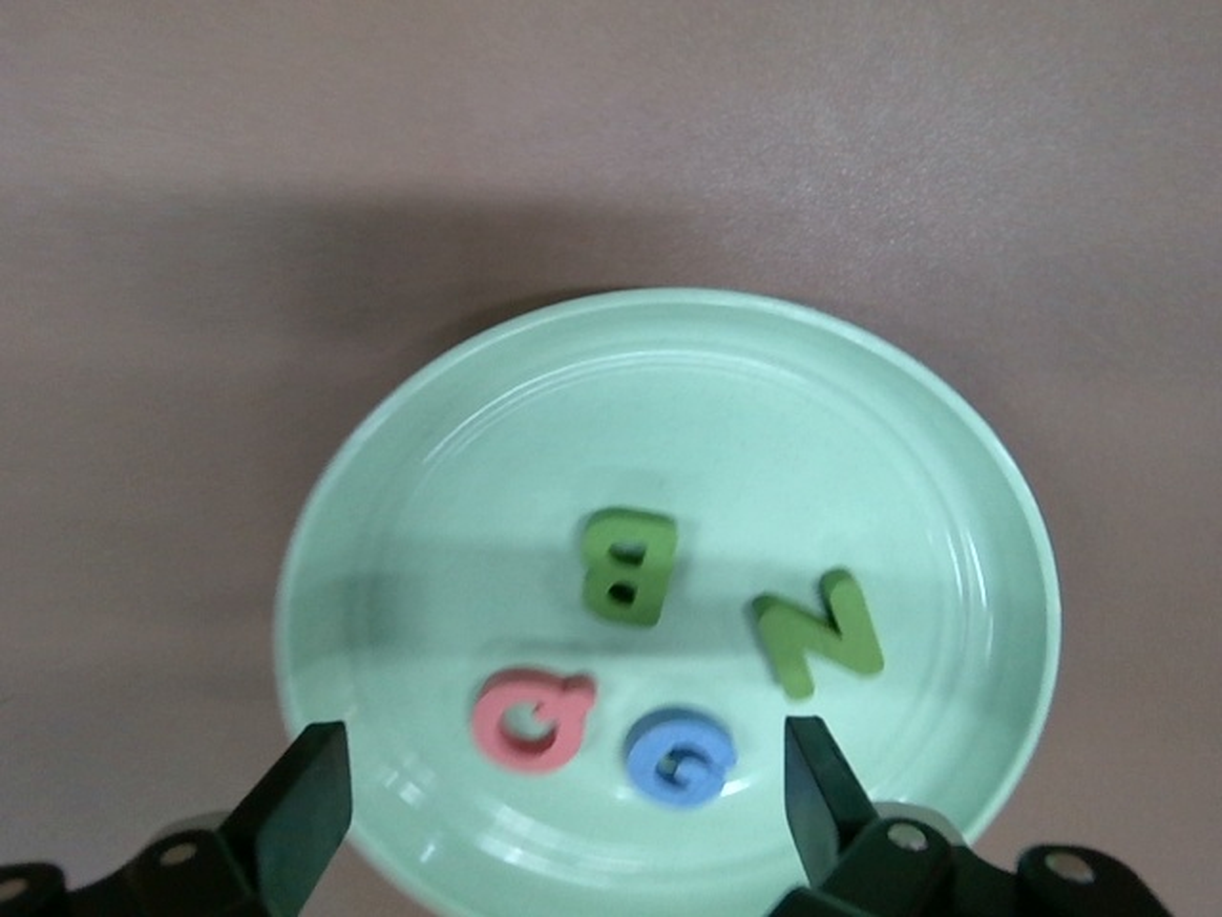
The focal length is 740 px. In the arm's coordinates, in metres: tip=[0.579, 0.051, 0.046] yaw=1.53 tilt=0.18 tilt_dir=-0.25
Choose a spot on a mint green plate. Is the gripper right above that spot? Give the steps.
Mint green plate: at (804, 449)
Going straight down, the gripper lands at: (581, 627)
Error right in the image ≈ 0.059 m
Error up in the image ≈ 0.051 m
Image right, in the arm's axes = (cos(yaw), sin(yaw)) = (cos(1.53), sin(1.53)) = (0.041, 0.999)
Image up, in the arm's axes = (-sin(yaw), cos(yaw)) = (-0.999, 0.041)
Move = error right × image right + error up × image up = 0.059 × (0.041, 0.999) + 0.051 × (-0.999, 0.041) = (-0.049, 0.061) m
Target = tip + move = (0.579, 0.051) + (-0.049, 0.061) = (0.530, 0.112) m
Distance to move = √((-0.049)² + 0.061²) = 0.078 m
Lined up (within 0.02 m)? 0.078 ≥ 0.02, so no
